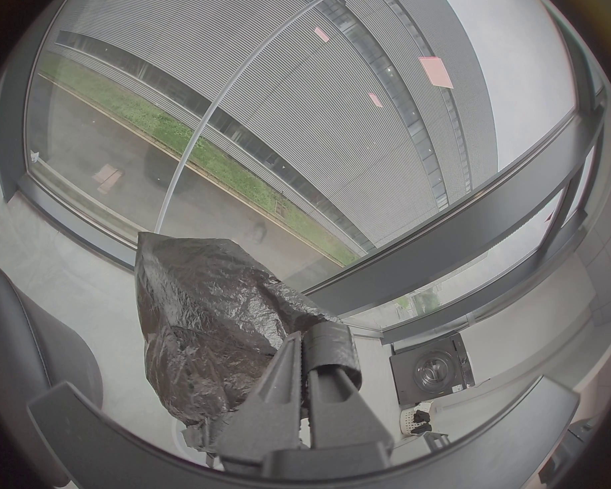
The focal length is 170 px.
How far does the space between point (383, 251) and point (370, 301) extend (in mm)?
187

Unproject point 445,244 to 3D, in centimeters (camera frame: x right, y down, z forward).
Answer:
(43.6, -0.2, 45.4)

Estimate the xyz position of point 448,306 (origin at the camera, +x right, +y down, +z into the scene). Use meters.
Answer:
(1.416, 0.604, 1.354)

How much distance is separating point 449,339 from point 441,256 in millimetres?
1644

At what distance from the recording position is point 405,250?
1.785ft

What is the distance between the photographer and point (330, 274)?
2.348ft

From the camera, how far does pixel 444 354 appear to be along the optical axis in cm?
128.9

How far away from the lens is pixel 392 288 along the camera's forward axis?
20.89 inches

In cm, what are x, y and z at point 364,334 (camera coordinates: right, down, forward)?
(54.0, 81.6, 143.0)

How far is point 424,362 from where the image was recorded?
4.590 ft

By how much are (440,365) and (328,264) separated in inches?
71.83

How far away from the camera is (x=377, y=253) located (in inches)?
24.16

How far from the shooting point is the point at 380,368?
56.12 inches

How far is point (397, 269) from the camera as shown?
21.43 inches

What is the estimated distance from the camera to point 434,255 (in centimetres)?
46.9

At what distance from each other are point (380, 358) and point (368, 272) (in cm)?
153.0
